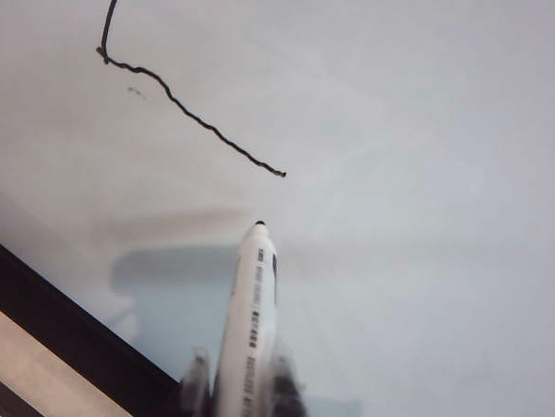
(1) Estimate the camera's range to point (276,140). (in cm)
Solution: About 17.3 cm.
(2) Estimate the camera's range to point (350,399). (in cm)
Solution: About 23.4 cm.
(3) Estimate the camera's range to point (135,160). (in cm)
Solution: About 21.8 cm.
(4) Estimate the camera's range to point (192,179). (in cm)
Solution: About 20.6 cm.
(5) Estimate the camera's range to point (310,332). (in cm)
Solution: About 22.1 cm.
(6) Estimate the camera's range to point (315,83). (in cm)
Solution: About 15.4 cm.
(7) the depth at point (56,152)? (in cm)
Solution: About 24.3 cm.
